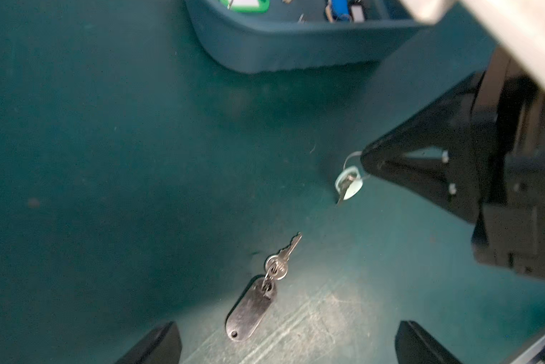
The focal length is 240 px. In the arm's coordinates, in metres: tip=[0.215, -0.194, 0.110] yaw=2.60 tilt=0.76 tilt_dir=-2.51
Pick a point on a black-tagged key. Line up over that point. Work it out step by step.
Black-tagged key: at (251, 308)
Going straight down, the gripper lands at: (244, 283)
Gap right in the image ≈ 0.005 m
Gap up in the image ≈ -0.017 m
Image right, in the arm's axes = (cos(yaw), sin(yaw)) = (cos(2.60), sin(2.60)) = (-0.857, 0.516)
Image up, in the arm's axes = (-sin(yaw), cos(yaw)) = (-0.516, -0.857)
Move = gap right × image right + gap up × image up = 0.005 × (-0.857, 0.516) + (-0.017) × (-0.516, -0.857) = (0.004, 0.017) m
Goal = tip + move = (0.215, -0.194) + (0.004, 0.017) = (0.219, -0.177) m
Distance to move = √(0.004² + 0.017²) = 0.017 m
Lined up already (within 0.02 m)? 0.017 < 0.02, so yes
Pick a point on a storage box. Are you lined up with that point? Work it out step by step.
Storage box: at (282, 44)
Going straight down, the gripper lands at: (244, 283)
Gap right in the image ≈ 0.011 m
Gap up in the image ≈ 0.156 m
Image right, in the arm's axes = (cos(yaw), sin(yaw)) = (cos(2.60), sin(2.60)) = (-0.857, 0.516)
Image up, in the arm's axes = (-sin(yaw), cos(yaw)) = (-0.516, -0.857)
Move = gap right × image right + gap up × image up = 0.011 × (-0.857, 0.516) + 0.156 × (-0.516, -0.857) = (-0.090, -0.128) m
Goal = tip + move = (0.215, -0.194) + (-0.090, -0.128) = (0.125, -0.322) m
Distance to move = √((-0.090)² + (-0.128)²) = 0.156 m
Lined up (within 0.02 m)? 0.156 ≥ 0.02, so no
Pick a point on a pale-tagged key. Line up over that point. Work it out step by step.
Pale-tagged key: at (349, 183)
Going straight down, the gripper lands at: (244, 283)
Gap right in the image ≈ 0.085 m
Gap up in the image ≈ 0.076 m
Image right, in the arm's axes = (cos(yaw), sin(yaw)) = (cos(2.60), sin(2.60)) = (-0.857, 0.516)
Image up, in the arm's axes = (-sin(yaw), cos(yaw)) = (-0.516, -0.857)
Move = gap right × image right + gap up × image up = 0.085 × (-0.857, 0.516) + 0.076 × (-0.516, -0.857) = (-0.112, -0.021) m
Goal = tip + move = (0.215, -0.194) + (-0.112, -0.021) = (0.103, -0.215) m
Distance to move = √((-0.112)² + (-0.021)²) = 0.114 m
Lined up already (within 0.02 m)? 0.114 ≥ 0.02, so no
